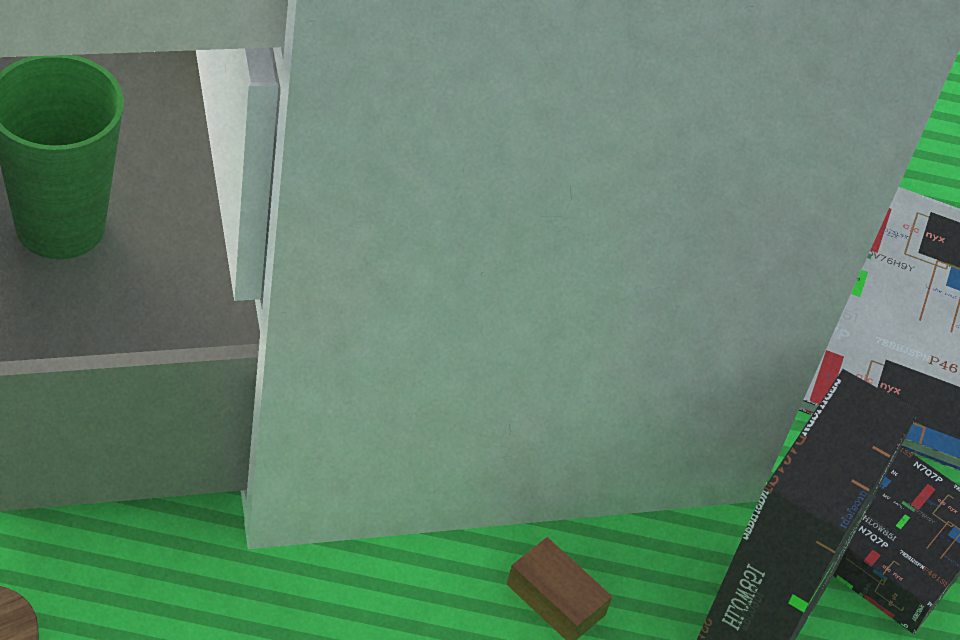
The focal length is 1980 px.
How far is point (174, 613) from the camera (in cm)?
98.6
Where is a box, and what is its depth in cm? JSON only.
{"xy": [809, 513], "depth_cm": 87.9}
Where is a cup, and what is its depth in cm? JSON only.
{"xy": [59, 176], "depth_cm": 102.9}
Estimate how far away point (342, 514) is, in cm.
100.7
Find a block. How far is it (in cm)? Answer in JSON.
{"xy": [559, 590], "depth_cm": 100.3}
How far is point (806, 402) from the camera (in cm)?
111.8
